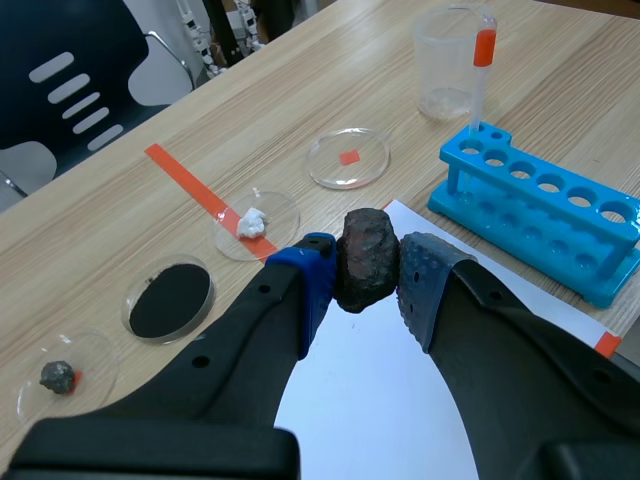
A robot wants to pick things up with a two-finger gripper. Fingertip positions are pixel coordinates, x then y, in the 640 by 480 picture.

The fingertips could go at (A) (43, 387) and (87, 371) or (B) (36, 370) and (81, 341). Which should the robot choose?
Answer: A

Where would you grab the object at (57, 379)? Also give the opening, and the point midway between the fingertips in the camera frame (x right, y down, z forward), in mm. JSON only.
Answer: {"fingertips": [[60, 356], [73, 404]], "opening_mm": 52, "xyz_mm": [-219, 112, 331]}

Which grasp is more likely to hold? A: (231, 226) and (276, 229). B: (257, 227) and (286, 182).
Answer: A

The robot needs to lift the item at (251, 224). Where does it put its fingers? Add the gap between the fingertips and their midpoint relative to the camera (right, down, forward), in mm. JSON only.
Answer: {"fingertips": [[236, 222], [275, 230]], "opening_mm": 46, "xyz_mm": [-69, -21, 397]}

